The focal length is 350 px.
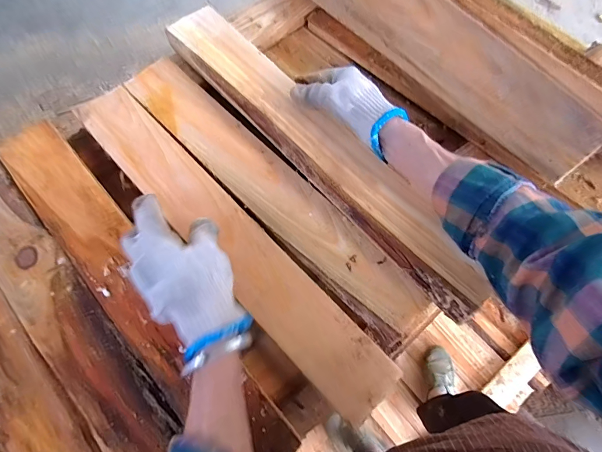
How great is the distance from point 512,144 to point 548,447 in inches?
14.89

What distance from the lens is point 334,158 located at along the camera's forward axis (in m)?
0.405

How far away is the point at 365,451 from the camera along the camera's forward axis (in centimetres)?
99.2

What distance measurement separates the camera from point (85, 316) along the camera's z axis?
373mm

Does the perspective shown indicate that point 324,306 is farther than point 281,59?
No

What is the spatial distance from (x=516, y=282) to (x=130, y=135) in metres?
0.451

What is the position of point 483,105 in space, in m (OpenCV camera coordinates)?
(0.209, -0.138, 0.405)

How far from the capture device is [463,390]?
1100mm

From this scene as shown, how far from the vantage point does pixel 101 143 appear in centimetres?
44.1

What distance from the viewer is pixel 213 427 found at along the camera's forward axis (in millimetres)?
266

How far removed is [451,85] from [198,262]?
0.352 metres

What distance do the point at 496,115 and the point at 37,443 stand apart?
0.576 m

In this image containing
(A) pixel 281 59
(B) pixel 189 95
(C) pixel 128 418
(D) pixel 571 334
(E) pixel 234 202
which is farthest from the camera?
(A) pixel 281 59

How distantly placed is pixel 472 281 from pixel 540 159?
0.160 metres

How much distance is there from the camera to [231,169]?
430 mm

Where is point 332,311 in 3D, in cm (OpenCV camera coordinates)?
(3.3, 8.9, 36.7)

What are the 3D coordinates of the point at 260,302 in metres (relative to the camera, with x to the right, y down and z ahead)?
(-0.042, 0.079, 0.366)

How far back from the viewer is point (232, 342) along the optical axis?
299mm

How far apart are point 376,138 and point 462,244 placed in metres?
0.137

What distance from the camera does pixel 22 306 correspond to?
37.8 cm

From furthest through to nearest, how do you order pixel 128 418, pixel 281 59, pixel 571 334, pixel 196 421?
pixel 281 59 > pixel 128 418 > pixel 196 421 > pixel 571 334

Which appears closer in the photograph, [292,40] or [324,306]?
[324,306]

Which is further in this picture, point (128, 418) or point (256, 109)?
point (256, 109)
